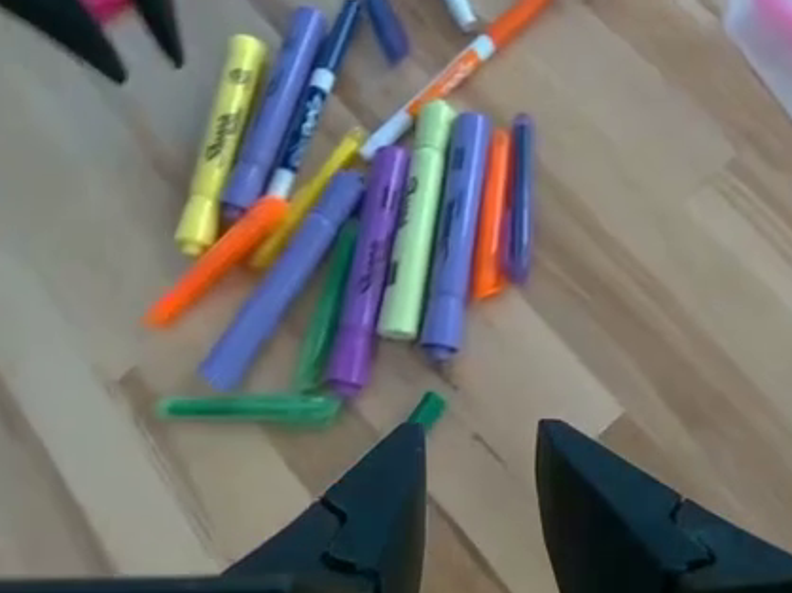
TCP delta to the green marker at x=414, y=235	Left: 2 centimeters, up: 0 centimeters and forward: 19 centimeters
TCP to the yellow marker at x=247, y=48 along tool axis	25 centimeters
the yellow marker at x=247, y=48 above/below tool axis (wrist cam)	Up: 9 centimeters
lateral correction for the yellow marker at x=247, y=48	Left: 11 centimeters
